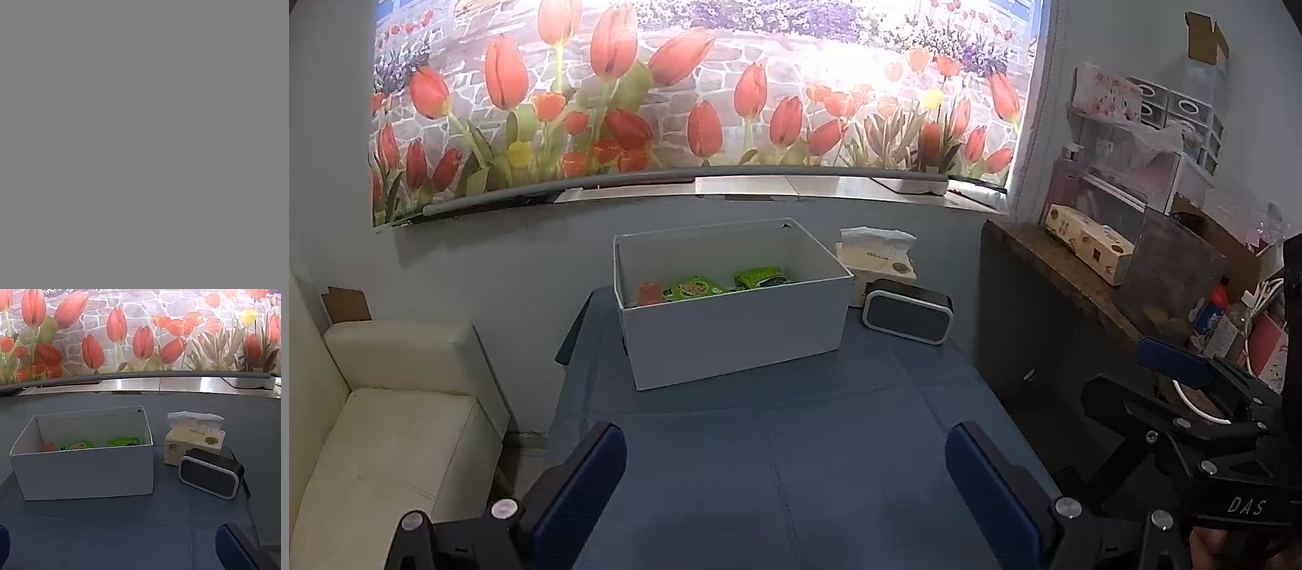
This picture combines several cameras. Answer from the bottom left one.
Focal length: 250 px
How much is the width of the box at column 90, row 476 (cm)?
28.3 centimeters

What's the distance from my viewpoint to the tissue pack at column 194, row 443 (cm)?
53.7 centimeters

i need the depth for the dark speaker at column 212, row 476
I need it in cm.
47.6 centimeters

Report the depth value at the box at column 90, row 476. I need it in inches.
19.5 inches

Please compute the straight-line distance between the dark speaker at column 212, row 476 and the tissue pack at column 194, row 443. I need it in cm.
9.3 centimeters

